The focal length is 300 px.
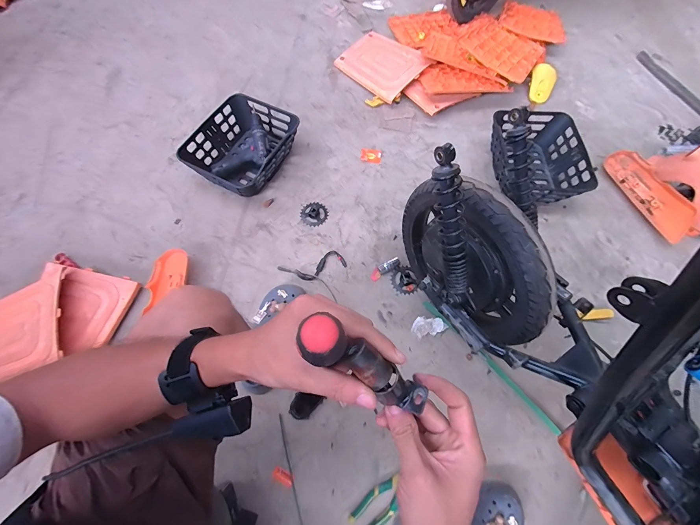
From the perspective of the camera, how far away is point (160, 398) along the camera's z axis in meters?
0.279

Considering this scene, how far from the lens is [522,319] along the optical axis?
54.5cm

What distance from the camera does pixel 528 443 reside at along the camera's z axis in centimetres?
72.4

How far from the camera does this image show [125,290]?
2.613 feet

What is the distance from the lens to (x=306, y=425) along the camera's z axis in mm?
720

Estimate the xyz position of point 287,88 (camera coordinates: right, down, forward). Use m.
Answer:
(-0.246, -0.687, 1.176)

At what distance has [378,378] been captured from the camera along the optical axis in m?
0.210

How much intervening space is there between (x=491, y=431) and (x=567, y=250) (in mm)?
617

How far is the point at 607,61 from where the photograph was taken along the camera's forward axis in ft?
4.536

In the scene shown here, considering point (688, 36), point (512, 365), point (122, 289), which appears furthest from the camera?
point (688, 36)

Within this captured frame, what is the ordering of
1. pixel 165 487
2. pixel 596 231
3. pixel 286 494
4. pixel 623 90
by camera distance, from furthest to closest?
1. pixel 623 90
2. pixel 596 231
3. pixel 286 494
4. pixel 165 487

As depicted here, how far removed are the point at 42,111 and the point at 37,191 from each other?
0.329 metres

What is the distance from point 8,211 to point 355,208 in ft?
3.461

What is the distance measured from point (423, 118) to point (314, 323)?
3.843 feet

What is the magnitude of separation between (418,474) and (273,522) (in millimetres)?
636

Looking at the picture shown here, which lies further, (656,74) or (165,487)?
(656,74)

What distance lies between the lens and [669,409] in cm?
45.1

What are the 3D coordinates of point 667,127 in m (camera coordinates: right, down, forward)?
(1.289, -0.548, 1.211)

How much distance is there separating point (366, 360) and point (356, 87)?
1.269m

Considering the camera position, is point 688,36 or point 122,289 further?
point 688,36

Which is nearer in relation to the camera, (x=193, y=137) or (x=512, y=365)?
(x=512, y=365)

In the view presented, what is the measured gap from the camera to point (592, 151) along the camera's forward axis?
115.0 cm

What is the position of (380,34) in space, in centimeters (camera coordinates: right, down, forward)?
(13.6, -102.8, 134.4)
